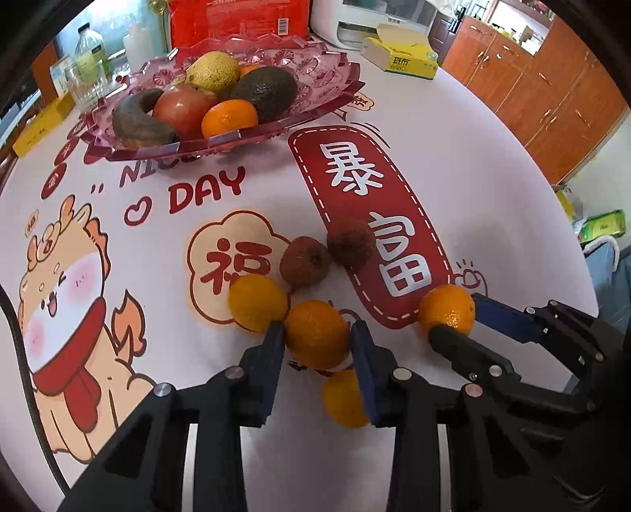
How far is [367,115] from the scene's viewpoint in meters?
0.251

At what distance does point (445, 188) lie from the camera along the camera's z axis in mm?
221

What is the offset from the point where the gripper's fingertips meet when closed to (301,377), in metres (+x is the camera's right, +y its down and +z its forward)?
(-0.007, 0.034, 0.010)

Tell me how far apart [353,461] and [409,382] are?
103 mm

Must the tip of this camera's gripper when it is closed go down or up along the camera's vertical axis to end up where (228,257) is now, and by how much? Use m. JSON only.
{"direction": "up", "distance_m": 0.041}

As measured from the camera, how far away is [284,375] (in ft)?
0.456

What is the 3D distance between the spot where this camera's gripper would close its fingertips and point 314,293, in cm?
3.5

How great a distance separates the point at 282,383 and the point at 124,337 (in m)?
0.119

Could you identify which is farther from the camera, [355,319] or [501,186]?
[501,186]

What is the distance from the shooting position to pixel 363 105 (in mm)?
260

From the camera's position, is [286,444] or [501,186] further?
[501,186]

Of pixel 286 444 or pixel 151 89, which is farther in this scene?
pixel 151 89

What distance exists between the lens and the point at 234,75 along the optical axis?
0.596ft

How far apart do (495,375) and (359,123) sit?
27.2cm

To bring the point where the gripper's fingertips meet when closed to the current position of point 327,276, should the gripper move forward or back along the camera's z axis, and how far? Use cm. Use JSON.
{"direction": "forward", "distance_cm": 3.6}

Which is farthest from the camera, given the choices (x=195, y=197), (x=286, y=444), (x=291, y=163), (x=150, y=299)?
(x=291, y=163)

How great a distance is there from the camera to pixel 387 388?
7.4cm

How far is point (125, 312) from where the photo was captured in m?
0.135

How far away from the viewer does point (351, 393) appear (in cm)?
11.6

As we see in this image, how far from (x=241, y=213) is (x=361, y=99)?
0.782 ft

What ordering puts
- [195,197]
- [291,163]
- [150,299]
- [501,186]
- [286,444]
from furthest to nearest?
[501,186]
[291,163]
[195,197]
[150,299]
[286,444]

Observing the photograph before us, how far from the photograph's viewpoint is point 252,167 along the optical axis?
0.195m

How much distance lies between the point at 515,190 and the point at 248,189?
0.368 m

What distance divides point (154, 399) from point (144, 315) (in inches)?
4.09

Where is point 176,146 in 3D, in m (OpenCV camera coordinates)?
(-0.077, -0.068, 0.108)

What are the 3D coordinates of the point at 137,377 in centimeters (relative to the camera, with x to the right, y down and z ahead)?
(-12.1, 7.6, 12.1)

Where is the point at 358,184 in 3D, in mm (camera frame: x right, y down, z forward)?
(39, -73, 203)
